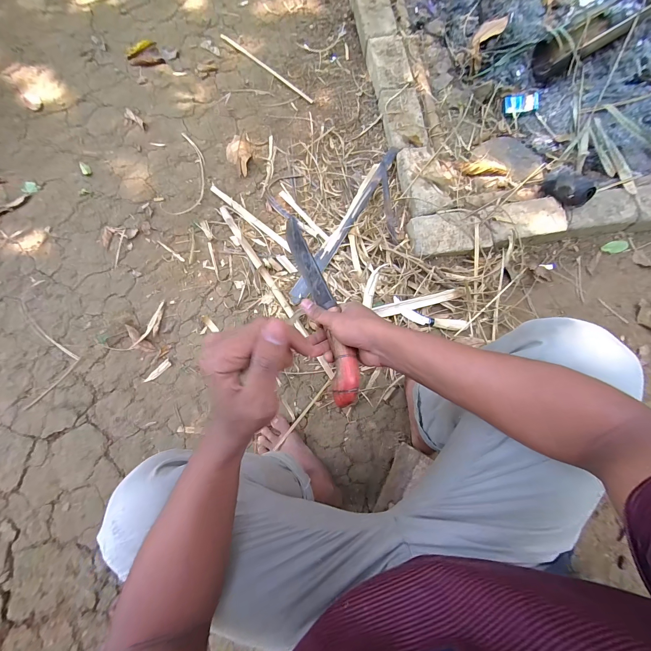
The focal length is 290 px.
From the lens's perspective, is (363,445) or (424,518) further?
(363,445)

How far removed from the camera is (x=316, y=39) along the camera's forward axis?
41.46 inches

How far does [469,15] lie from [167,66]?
1.146m

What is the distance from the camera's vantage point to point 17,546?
67.3 centimetres

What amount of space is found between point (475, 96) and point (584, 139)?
0.383 meters

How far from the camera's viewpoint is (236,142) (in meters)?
0.920

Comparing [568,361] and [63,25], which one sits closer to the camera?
[568,361]

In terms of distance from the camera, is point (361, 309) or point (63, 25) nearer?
point (361, 309)

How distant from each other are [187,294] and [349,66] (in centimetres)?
96.8

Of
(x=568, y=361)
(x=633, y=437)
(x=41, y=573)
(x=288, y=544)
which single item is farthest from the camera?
(x=41, y=573)

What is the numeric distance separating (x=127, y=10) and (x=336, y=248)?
4.444 feet

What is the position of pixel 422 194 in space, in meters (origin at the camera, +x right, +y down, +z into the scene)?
(0.263, -0.354, 0.786)

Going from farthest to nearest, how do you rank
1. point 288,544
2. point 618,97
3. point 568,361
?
point 618,97 > point 288,544 > point 568,361

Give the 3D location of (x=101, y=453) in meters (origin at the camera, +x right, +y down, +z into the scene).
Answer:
(-0.545, 0.311, 0.705)

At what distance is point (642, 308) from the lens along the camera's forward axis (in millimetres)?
819

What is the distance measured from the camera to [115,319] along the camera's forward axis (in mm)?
782

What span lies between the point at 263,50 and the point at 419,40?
542 mm

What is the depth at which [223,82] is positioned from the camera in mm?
1011

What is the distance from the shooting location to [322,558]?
0.376 metres

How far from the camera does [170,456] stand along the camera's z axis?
0.347 metres

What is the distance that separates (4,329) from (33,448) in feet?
1.130

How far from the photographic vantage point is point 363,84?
972 mm

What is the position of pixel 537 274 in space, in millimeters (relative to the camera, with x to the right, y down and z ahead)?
(579, -139, 793)
